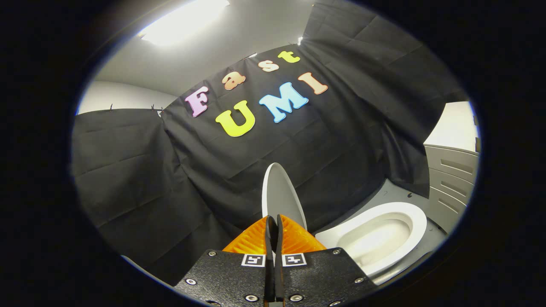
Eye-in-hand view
Query: For the point at <334, 188> and the point at <185, 78>, which is farther from the camera?
Result: It would be the point at <185, 78>.
Query: Compute the depth of the point at <261, 74> in camera coordinates. Report lengths in millimetres. A rough figure will do.
Result: 1143 mm, roughly.
Query: What's the camera depth reading for the point at <254, 137>? Report lengths in millimetres. A rough figure will do.
Result: 1083 mm or so.
Query: What distance separates the point at <320, 202> from the camera? Report lengths in millimetres. A rough figure will do.
Result: Depth: 1015 mm.
